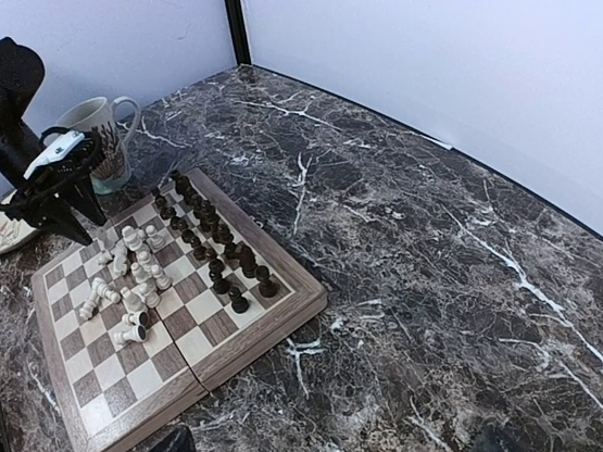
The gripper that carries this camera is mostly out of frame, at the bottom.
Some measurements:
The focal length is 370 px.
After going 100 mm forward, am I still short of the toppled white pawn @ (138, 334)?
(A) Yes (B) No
(A) Yes

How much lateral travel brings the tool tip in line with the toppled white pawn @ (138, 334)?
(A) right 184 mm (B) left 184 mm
(B) left 184 mm

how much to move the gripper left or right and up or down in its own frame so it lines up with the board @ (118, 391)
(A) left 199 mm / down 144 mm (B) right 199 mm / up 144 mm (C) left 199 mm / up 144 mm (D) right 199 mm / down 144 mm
(A) left 199 mm / down 144 mm

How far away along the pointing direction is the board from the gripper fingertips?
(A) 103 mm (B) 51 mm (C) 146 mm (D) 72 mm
(C) 146 mm

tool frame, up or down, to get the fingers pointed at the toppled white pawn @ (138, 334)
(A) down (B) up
(A) down

